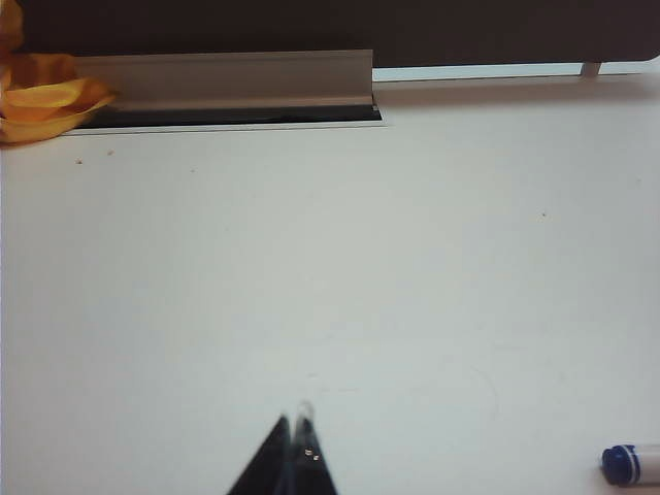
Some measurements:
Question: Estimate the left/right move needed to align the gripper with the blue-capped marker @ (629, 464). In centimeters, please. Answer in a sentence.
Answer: Centering the tool tip on the blue-capped marker @ (629, 464) calls for a sideways translation of 13.1 centimeters to the right.

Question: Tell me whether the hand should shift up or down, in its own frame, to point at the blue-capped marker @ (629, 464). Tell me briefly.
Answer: It's down.

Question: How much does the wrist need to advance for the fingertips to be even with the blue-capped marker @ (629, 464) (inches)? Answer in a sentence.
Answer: Along the gripper's pointing direction, the blue-capped marker @ (629, 464) lies ahead of the fingertips by 2.6 inches.

